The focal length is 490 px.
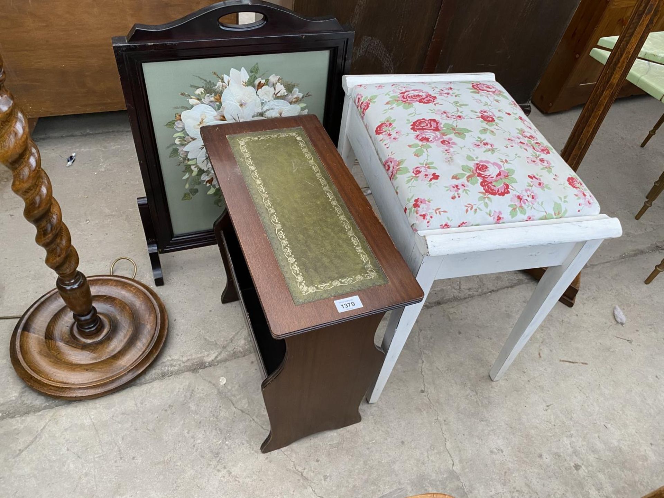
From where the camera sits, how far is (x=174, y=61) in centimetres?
127

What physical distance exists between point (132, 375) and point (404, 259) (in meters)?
0.89

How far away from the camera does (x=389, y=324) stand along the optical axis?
126cm

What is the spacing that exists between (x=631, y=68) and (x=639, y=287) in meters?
0.86

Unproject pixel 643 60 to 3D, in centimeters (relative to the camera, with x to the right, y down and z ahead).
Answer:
(118, -72, 186)

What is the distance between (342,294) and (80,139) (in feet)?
5.84

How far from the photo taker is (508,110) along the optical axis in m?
1.37

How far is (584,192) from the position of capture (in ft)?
3.86

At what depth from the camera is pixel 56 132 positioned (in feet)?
7.30

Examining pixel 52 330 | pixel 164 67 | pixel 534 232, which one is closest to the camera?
pixel 534 232

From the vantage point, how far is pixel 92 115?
7.66 feet

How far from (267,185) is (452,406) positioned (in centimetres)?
92

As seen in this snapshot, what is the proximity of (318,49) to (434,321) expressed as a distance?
1005mm

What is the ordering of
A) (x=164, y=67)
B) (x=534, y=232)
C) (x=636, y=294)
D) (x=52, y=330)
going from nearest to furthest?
(x=534, y=232)
(x=164, y=67)
(x=52, y=330)
(x=636, y=294)

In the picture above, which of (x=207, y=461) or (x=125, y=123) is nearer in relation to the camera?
(x=207, y=461)

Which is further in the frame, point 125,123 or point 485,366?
point 125,123

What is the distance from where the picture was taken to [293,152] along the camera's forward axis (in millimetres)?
1290

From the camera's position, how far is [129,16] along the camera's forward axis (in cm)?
184

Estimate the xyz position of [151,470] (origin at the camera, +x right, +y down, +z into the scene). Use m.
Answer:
(-0.49, 0.60, 1.32)

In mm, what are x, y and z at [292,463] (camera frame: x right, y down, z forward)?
(-112, 605, 1379)

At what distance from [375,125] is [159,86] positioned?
0.59 metres

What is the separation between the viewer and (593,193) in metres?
2.35

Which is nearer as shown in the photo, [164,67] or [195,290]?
[164,67]
